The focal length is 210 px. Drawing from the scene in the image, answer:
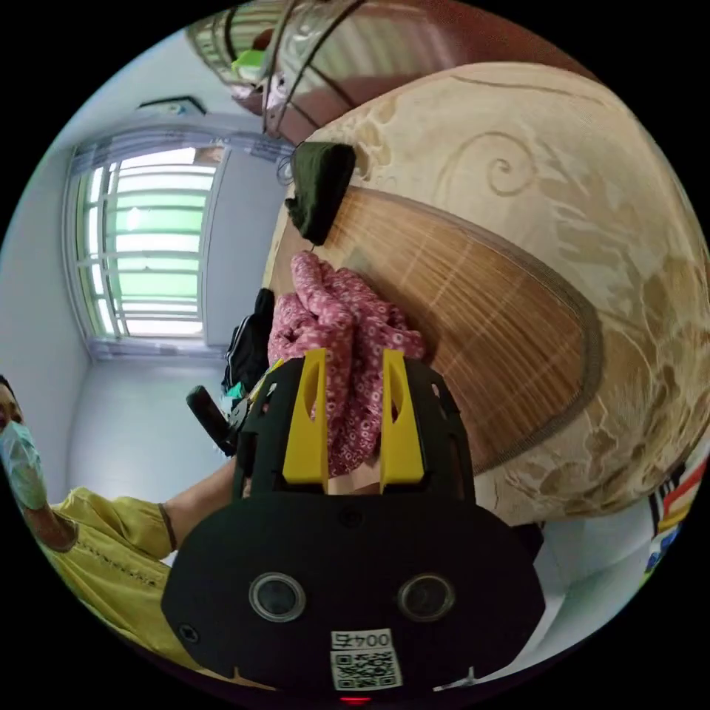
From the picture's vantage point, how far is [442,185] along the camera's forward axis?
0.568 feet

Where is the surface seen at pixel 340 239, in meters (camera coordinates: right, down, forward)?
(-0.035, -0.259, 0.401)

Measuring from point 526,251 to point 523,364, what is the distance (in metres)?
0.089

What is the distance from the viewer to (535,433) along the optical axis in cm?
11.5

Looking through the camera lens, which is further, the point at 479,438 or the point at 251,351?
the point at 251,351

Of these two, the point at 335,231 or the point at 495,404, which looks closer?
the point at 495,404

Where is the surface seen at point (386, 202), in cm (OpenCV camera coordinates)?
(4.6, -24.6, 26.6)

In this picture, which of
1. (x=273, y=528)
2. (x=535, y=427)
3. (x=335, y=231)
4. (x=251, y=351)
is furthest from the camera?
(x=251, y=351)

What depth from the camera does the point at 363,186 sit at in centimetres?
31.9

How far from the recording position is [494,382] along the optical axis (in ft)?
0.489

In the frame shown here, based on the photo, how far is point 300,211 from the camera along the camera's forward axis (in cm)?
48.8

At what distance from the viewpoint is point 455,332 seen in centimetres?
18.4

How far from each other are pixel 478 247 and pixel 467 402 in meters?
0.143

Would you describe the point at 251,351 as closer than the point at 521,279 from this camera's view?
No

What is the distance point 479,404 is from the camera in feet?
0.525

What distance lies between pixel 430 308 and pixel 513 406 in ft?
0.419

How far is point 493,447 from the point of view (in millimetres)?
145

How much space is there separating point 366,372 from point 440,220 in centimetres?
18.5

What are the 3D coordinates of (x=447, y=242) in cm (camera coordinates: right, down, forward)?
(9.4, -12.3, 18.3)

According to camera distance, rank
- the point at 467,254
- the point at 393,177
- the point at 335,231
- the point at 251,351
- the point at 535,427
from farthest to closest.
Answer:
the point at 251,351
the point at 335,231
the point at 393,177
the point at 467,254
the point at 535,427

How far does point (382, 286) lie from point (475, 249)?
0.471 ft

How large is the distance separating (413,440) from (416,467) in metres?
0.011

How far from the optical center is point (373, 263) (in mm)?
301
